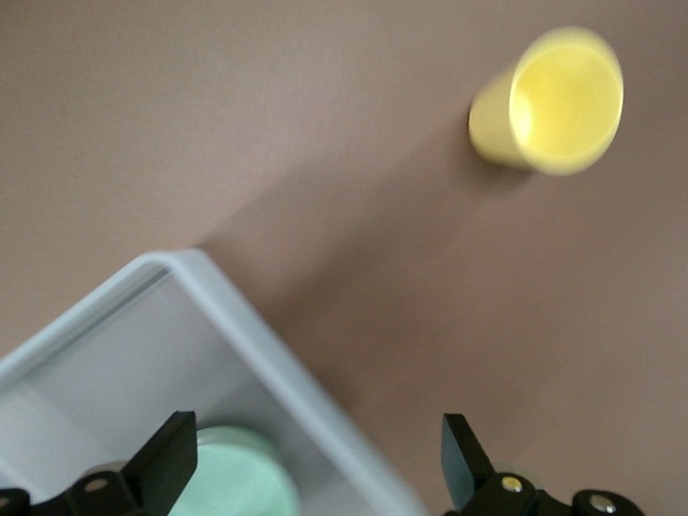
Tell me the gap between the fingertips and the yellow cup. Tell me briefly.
10.5 inches from the fingertips.
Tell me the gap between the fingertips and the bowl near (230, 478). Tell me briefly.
8.6 inches from the fingertips.
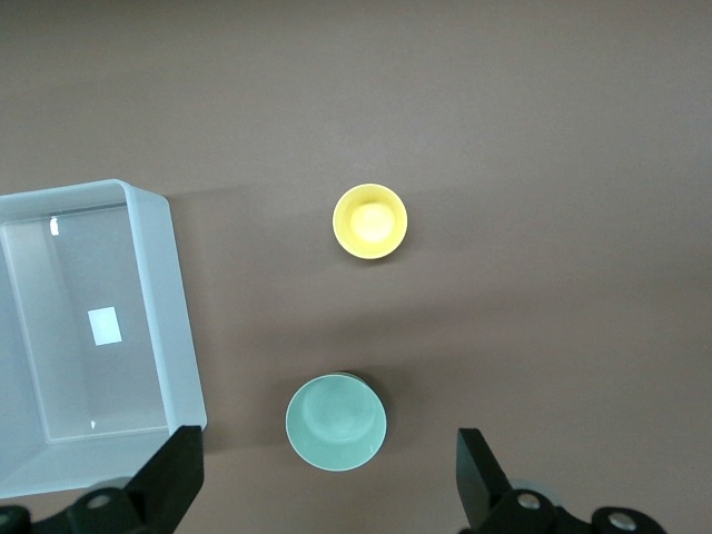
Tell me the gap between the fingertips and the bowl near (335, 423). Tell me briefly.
16.2 inches from the fingertips.
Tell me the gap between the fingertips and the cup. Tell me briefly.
14.1 inches from the fingertips.
